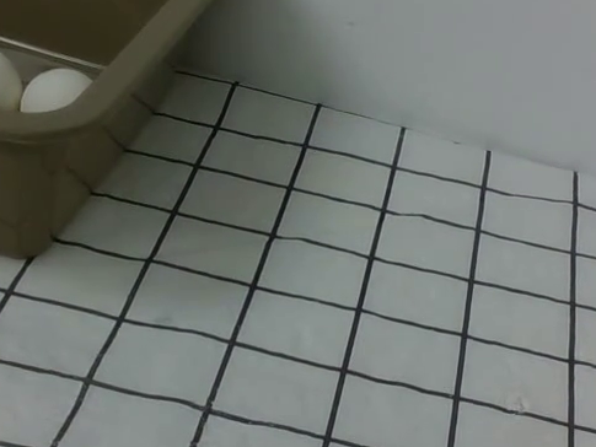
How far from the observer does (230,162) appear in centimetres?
56.6

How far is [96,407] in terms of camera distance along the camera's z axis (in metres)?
0.42

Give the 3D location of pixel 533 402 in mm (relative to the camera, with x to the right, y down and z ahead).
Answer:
(99, 75, 459)

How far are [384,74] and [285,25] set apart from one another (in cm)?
5.8

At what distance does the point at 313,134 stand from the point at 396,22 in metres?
0.07

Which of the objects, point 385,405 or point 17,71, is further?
point 17,71

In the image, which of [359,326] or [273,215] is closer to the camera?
[359,326]

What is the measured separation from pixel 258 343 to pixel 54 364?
0.08 metres

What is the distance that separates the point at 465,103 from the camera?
59.8 centimetres

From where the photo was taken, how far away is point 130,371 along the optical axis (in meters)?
0.44

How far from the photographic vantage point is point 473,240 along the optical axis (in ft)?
1.78

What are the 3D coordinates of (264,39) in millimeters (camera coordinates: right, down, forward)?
(-18, -99, 609)

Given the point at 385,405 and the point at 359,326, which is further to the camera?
the point at 359,326

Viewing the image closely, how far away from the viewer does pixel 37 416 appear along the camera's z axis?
0.41 meters

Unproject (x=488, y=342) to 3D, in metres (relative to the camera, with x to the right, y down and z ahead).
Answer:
(0.084, 0.052, 0.484)

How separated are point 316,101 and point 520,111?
4.40 inches

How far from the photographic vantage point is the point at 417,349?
0.47 meters

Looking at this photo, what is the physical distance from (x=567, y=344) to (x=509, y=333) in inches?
1.04

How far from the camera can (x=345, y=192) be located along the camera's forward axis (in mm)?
561

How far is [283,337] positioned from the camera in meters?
0.47

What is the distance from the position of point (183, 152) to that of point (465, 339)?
0.18m

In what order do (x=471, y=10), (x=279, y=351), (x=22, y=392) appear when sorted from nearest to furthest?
(x=22, y=392)
(x=279, y=351)
(x=471, y=10)

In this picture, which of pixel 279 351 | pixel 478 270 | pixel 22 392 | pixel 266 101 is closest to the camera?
pixel 22 392
